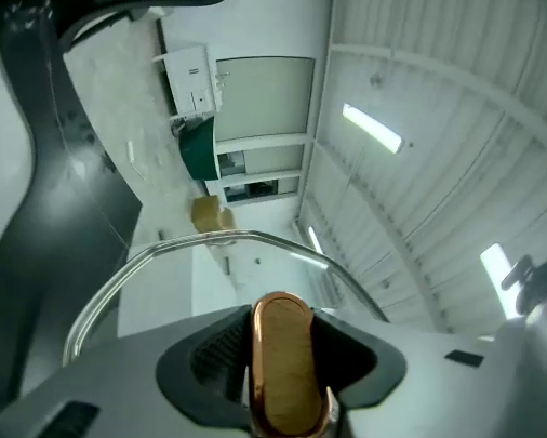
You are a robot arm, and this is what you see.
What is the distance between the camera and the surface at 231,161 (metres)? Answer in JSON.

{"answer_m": 3.75}

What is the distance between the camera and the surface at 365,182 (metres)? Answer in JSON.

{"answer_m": 2.43}

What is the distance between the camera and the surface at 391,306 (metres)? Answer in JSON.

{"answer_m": 2.07}

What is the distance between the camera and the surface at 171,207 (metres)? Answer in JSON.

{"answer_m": 1.95}

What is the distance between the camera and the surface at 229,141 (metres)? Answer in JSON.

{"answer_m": 3.25}

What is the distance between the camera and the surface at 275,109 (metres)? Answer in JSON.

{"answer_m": 2.99}

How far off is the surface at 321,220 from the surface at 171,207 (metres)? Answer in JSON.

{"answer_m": 3.43}

